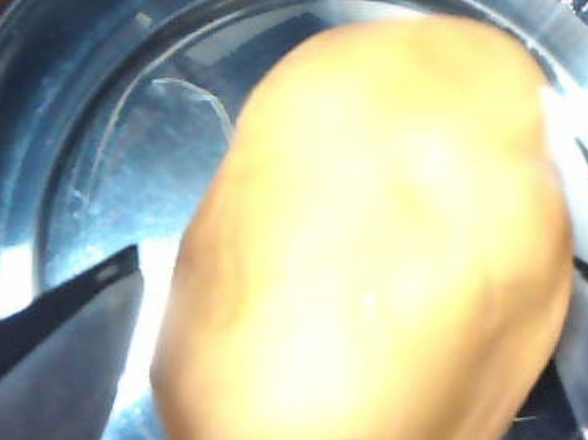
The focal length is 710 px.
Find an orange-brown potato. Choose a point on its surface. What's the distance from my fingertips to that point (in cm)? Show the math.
Where the fingertips would meet: at (344, 263), depth ≈ 13.4 cm
Orange-brown potato: at (372, 239), depth ≈ 9.4 cm
Ahead = object depth - fingertip depth = 9.4 - 13.4 = -4.0 cm
Right of the fingertips ≈ 0.4 cm
Down from the fingertips ≈ -1.1 cm
Total distance = √(ahead² + right² + down²) = √((-4.0)² + 0.4² + (-1.1)²) = 4.2 cm
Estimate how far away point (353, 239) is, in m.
0.094
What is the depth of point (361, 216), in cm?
9.6
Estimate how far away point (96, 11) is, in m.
0.160
